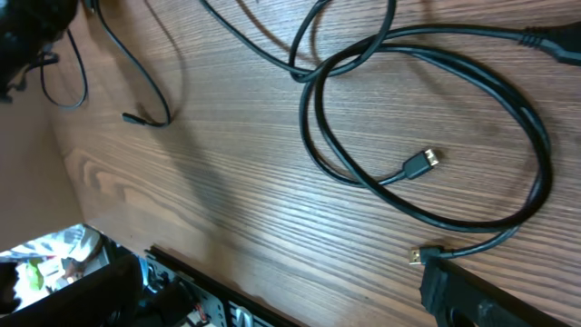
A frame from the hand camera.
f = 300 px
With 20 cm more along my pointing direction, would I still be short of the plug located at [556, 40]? no
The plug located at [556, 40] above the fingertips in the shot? yes
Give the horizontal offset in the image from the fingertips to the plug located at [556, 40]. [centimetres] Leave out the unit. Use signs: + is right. 14
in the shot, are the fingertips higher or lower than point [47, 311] higher
